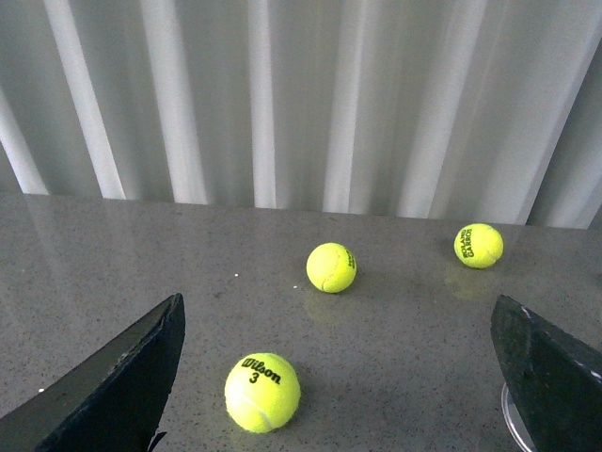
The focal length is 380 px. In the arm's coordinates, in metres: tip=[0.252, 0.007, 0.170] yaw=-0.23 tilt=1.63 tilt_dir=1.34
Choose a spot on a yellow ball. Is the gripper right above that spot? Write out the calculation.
Yellow ball: pixel (261, 391)
Where the gripper would land: below the picture
Error right in the picture ≈ -0.035 m
Error up in the picture ≈ 0.147 m
Picture right, in the arm's axes = (cos(yaw), sin(yaw)) = (cos(-0.23), sin(-0.23)) = (0.974, -0.228)
Picture up, in the arm's axes = (-sin(yaw), cos(yaw)) = (0.228, 0.974)
Move = error right · picture right + error up · picture up = -0.035 · (0.974, -0.228) + 0.147 · (0.228, 0.974) = (-0.001, 0.151) m
Target = tip + move = (0.252, 0.007) + (-0.001, 0.151) = (0.251, 0.158) m
Distance to move = √((-0.001)² + 0.151²) = 0.151 m
Lined up (within 0.02 m)? 0.151 ≥ 0.02, so no
